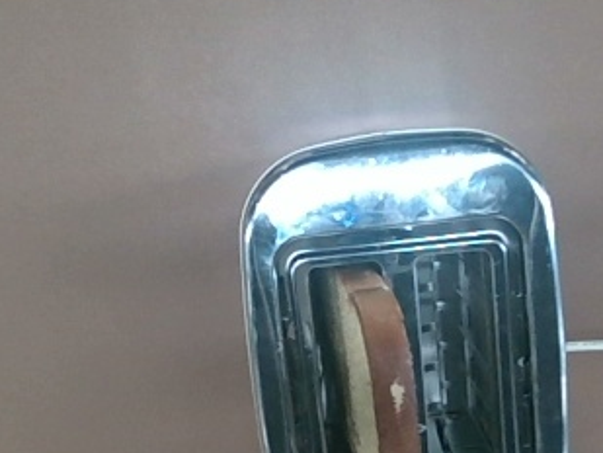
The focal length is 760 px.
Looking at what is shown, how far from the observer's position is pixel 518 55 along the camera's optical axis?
1.731 ft

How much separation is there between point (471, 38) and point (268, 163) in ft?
0.537

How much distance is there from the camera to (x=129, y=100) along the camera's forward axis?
542mm

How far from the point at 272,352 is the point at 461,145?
135 mm

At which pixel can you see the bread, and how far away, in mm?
(381, 379), 318 mm

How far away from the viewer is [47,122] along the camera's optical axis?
547 mm

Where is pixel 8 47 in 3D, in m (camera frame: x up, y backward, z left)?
(0.125, -0.542, 0.207)

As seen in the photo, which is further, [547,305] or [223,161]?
[223,161]

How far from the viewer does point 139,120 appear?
54.4 centimetres

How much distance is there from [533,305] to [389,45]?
0.784ft

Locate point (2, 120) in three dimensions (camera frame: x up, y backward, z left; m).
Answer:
(0.076, -0.548, 0.214)

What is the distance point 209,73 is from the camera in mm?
538

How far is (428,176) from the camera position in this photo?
1.175 ft

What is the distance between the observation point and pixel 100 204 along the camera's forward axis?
21.70 inches

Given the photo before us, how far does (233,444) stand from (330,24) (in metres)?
0.315

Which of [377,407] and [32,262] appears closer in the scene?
[377,407]

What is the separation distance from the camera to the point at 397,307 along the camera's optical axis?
1.083 ft

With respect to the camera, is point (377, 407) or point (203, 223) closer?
point (377, 407)

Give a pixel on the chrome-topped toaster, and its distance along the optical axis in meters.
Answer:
(406,186), 0.359 meters
